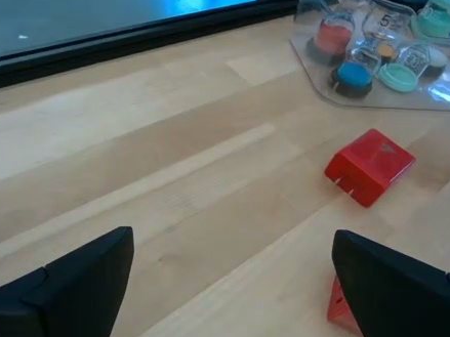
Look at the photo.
Q1. the red charger block at [372, 161] less than 30 cm from the end effector fingertips
Write 1 for yes and 0 for no.
A1. 1

